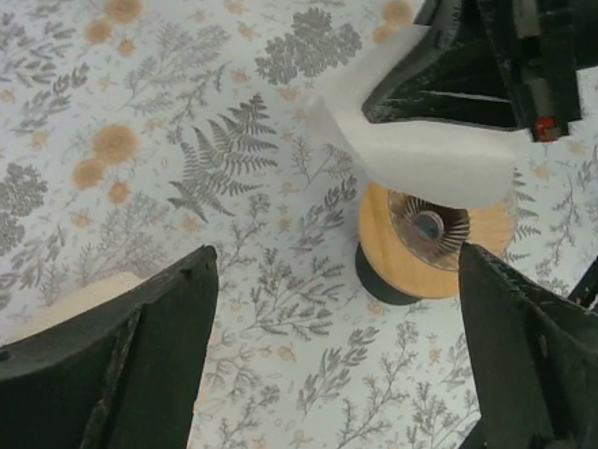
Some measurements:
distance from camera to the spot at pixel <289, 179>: 575 mm.
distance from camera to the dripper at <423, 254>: 413 mm.
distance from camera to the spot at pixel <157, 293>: 110 mm.
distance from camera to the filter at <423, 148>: 250 mm.
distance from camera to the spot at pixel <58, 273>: 542 mm.
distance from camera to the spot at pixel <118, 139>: 579 mm.
